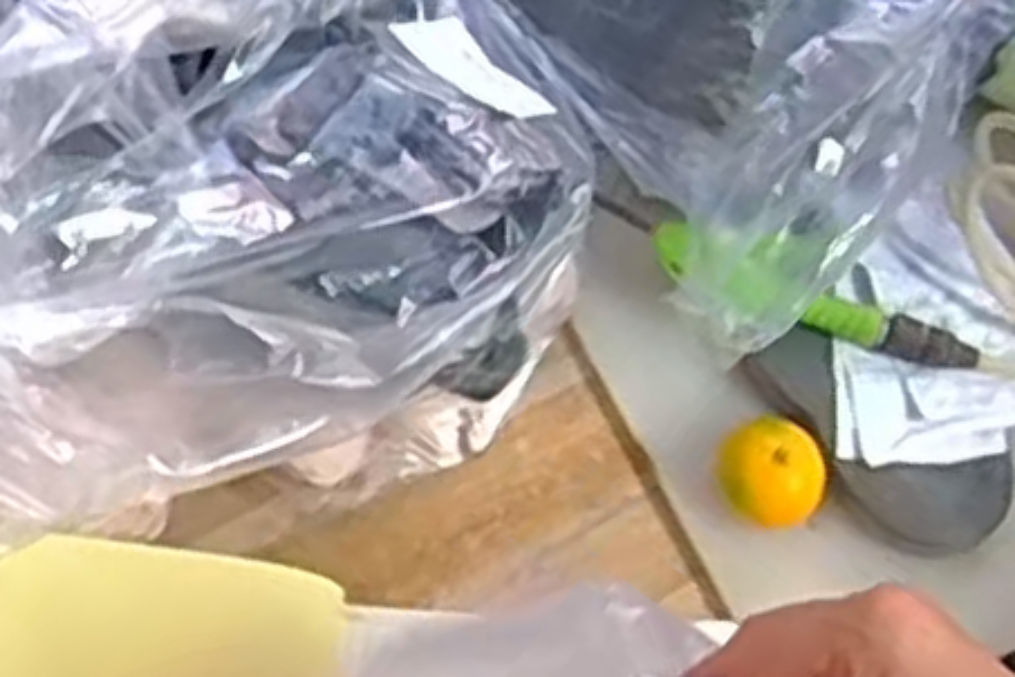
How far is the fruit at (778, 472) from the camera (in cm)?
75.5
